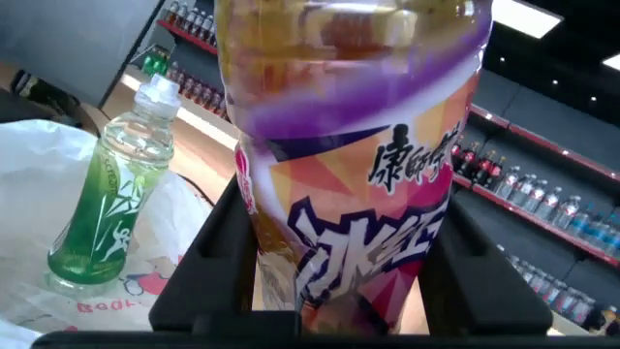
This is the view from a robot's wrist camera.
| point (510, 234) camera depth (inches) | 77.0 |
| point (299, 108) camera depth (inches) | 2.5 |
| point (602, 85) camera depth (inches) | 82.2 |
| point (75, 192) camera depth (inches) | 14.3 |
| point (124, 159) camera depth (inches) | 11.7 |
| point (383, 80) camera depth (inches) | 2.4 |
